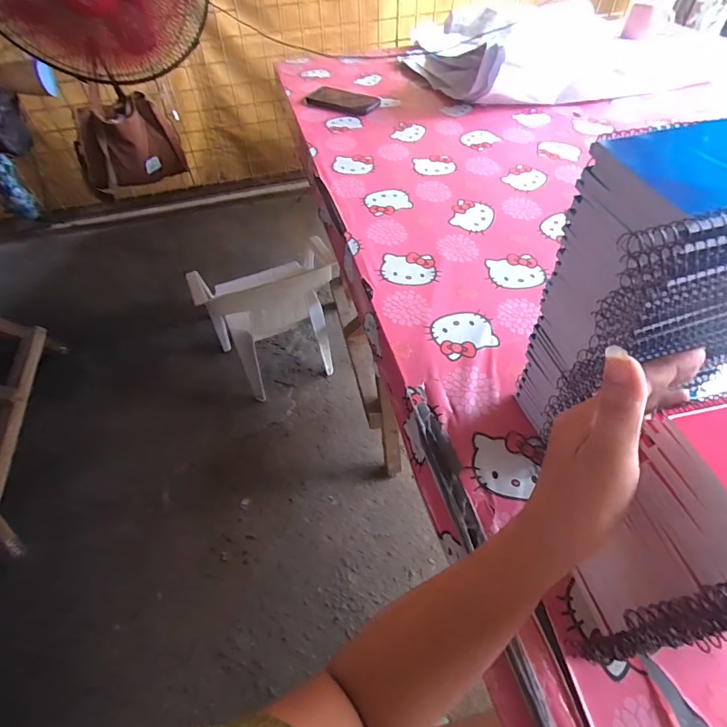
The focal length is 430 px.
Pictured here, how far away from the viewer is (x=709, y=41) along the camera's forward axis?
1.514 m

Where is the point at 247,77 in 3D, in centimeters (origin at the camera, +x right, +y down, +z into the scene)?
(-34.6, -85.0, 126.7)

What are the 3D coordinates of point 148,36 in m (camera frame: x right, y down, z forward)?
(-0.570, -0.868, 1.132)

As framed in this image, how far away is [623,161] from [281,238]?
4.732 feet

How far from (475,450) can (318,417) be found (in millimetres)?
1100

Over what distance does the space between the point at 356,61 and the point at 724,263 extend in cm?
121.9

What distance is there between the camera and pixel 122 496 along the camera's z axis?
135.2 cm

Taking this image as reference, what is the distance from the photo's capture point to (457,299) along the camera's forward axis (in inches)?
22.74

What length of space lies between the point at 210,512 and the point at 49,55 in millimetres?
1183

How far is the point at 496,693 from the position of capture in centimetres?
37.2

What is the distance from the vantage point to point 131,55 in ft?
3.816

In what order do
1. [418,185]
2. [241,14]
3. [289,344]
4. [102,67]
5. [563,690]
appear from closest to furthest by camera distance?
1. [563,690]
2. [418,185]
3. [102,67]
4. [241,14]
5. [289,344]

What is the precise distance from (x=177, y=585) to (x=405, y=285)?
1.110m

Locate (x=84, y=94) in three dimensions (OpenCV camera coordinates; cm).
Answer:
(-75.7, -72.8, 115.5)

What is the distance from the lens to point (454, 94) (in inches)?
38.70

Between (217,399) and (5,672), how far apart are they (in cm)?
90.1

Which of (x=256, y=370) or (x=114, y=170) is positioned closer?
(x=114, y=170)

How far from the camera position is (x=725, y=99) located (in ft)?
3.267

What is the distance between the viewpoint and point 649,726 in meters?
0.304

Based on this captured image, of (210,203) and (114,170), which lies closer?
(114,170)

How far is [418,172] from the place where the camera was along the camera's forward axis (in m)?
0.788

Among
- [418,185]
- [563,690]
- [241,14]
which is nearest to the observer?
[563,690]
